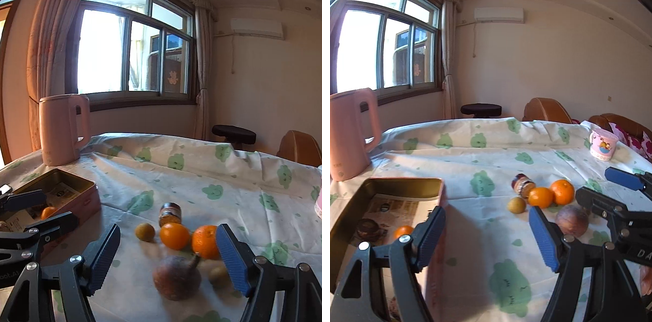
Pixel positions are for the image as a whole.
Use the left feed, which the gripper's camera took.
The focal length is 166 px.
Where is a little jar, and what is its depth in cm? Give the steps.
Position in the image: (171, 213)
Edges: (158, 216), (181, 211)
Apparent size = sqrt((181 - 158)^2 + (216 - 211)^2) = 24 px
Actual size: about 3.4 cm
Distance = focal length * actual size / apparent size = 166 * 3.4 / 24 = 23.5 cm
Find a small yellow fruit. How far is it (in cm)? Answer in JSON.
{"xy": [145, 231], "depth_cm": 21.2}
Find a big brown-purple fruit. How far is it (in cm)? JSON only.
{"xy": [177, 278], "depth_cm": 13.1}
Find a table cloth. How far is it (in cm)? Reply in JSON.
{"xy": [246, 191], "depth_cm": 34.1}
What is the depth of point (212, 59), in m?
2.00
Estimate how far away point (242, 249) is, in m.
0.08
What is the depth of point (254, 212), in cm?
27.2
